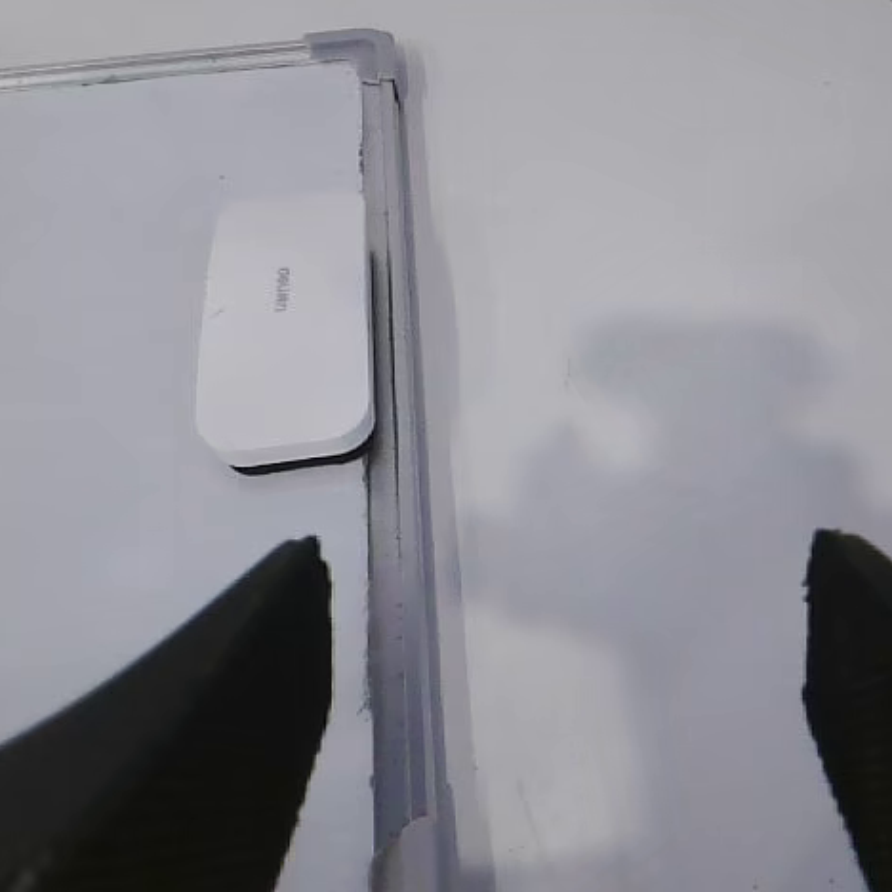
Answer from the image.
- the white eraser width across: 2.5 inches
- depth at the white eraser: 13.4 inches
